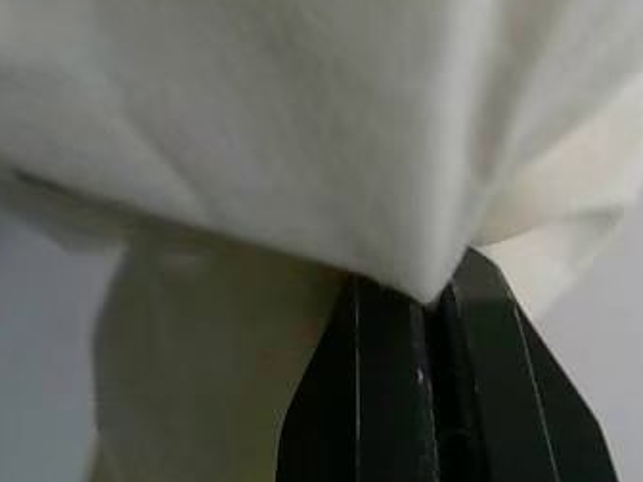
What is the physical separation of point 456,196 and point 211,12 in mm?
28

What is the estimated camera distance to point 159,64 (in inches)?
2.74

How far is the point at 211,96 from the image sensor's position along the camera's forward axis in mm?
70

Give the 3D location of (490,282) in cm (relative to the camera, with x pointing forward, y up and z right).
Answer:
(7.8, -0.4, 1.7)

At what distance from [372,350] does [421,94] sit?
26mm

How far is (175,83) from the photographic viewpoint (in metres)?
0.070

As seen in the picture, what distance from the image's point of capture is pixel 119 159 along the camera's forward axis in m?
0.075

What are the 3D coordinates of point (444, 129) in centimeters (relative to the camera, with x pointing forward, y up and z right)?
(7.0, 1.0, 1.1)

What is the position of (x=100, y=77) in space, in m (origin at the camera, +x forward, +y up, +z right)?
(0.070, 0.015, -0.020)

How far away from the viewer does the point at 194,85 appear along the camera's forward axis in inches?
2.74

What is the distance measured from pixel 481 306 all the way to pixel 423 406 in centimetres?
1.1

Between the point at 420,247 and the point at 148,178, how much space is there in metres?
0.027

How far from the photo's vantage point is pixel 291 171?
0.072 meters

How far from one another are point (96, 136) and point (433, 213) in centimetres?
3.2

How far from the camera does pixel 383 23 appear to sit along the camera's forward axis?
2.59 inches

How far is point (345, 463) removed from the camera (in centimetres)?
7.1

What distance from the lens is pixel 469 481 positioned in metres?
0.073
